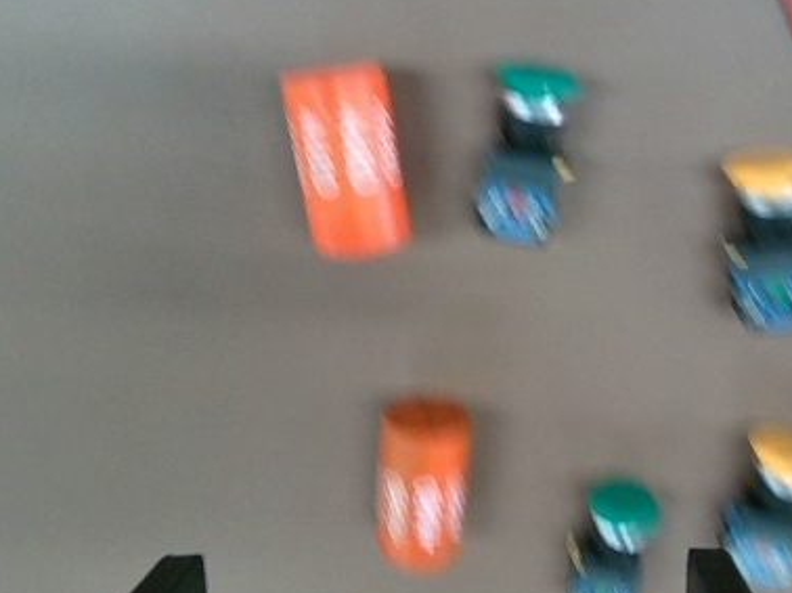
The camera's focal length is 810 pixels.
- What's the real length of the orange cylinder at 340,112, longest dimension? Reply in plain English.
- Best guess, 84 mm.
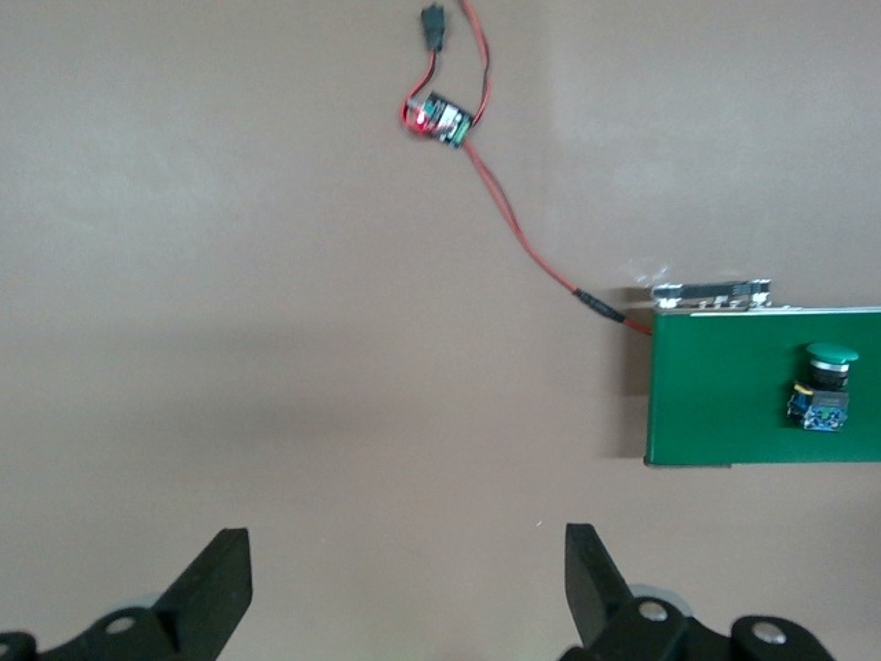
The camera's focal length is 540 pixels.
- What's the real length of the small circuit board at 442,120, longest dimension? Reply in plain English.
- Best guess, 61 mm.
